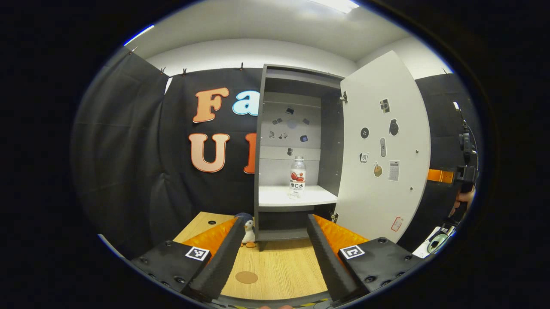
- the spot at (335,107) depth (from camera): 0.613 meters
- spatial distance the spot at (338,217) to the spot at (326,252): 0.531 meters
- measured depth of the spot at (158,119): 0.814 meters
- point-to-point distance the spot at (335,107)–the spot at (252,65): 0.929 meters
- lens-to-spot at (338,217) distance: 0.489 meters
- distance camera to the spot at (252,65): 0.999 meters
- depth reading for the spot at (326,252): 0.071 meters
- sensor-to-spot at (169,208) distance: 0.801 meters
